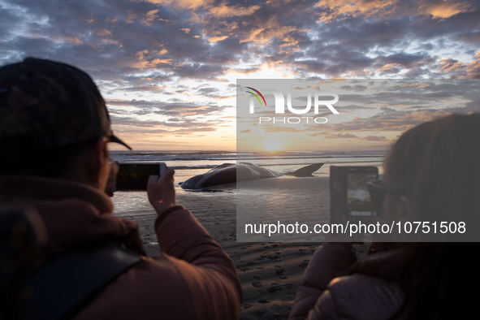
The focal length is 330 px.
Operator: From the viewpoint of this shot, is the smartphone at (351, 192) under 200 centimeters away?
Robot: Yes.
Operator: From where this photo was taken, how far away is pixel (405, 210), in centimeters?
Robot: 59.1 centimeters.
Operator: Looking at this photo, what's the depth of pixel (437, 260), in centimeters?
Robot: 54.3 centimeters.
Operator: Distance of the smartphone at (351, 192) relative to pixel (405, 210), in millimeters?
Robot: 203 millimeters.
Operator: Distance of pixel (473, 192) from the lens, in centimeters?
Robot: 55.1 centimeters.
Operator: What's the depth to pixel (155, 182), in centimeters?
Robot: 77.5 centimeters.
